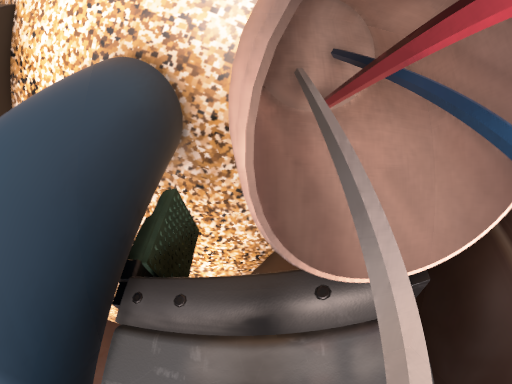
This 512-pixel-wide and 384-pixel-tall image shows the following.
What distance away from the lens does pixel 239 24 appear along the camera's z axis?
98 millimetres

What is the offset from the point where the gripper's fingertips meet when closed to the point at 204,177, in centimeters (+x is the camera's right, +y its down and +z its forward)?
(-4.3, -1.5, 3.6)

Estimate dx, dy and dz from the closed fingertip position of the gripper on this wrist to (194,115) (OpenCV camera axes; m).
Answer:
(-0.043, -0.053, 0.003)

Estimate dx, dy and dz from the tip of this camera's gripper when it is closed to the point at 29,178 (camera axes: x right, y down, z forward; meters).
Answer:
(-0.059, -0.008, -0.096)

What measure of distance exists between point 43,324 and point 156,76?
0.390 ft

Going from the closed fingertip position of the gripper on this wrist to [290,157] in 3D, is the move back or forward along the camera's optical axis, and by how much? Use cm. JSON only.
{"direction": "back", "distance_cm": 5.2}

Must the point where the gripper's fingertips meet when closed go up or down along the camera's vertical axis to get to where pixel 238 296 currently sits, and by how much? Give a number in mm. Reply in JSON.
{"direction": "down", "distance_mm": 26}

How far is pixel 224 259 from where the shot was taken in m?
0.243

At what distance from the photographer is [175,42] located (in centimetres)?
10.3

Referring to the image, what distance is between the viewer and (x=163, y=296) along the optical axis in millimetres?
65

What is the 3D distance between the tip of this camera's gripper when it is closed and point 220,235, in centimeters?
9.8

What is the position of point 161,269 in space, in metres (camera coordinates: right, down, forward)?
(-0.044, 0.036, 0.096)

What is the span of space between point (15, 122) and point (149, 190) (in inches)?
2.45

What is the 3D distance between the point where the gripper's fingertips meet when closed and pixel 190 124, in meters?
0.067

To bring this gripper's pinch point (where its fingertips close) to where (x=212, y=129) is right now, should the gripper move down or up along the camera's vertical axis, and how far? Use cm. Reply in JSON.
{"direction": "up", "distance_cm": 4.5}

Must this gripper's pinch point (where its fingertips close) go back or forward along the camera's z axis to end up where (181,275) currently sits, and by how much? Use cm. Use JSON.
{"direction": "back", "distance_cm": 1.9}

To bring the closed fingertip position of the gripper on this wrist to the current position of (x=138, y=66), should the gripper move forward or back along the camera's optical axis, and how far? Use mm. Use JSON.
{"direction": "back", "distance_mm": 35}

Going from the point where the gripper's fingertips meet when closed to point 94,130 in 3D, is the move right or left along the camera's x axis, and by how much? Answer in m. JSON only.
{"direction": "left", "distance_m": 0.056}

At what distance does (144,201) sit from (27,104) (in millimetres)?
62

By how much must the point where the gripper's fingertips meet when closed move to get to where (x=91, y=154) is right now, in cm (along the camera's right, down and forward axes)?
(-5.4, -1.6, -7.6)
